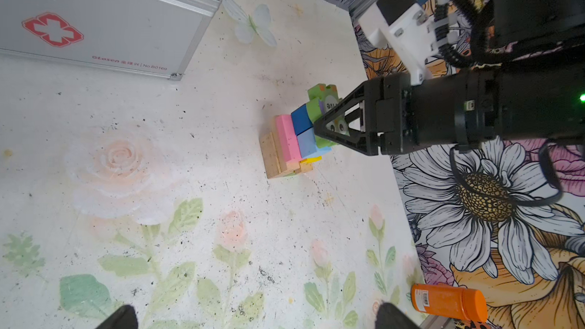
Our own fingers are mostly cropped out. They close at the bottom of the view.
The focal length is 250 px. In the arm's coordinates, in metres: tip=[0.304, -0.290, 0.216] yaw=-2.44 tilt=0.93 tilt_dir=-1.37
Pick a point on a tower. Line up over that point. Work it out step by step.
Tower: pixel (290, 146)
Spot straight below the gripper: (149, 286)
Error right in the picture ≈ 0.144 m
Error up in the picture ≈ 0.160 m
Picture right, in the arm's axes = (cos(yaw), sin(yaw)) = (cos(-2.44), sin(-2.44)) = (-0.764, -0.645)
Picture up, in the arm's axes = (-sin(yaw), cos(yaw)) = (0.645, -0.764)
Move = error right · picture right + error up · picture up = 0.144 · (-0.764, -0.645) + 0.160 · (0.645, -0.764) = (-0.007, -0.215) m
Target = tip + move = (0.304, -0.290) + (-0.007, -0.215) = (0.297, -0.505) m
Length of the move = √((-0.007)² + (-0.215)²) = 0.215 m
Lined up already (within 0.02 m)? 0.215 ≥ 0.02, so no
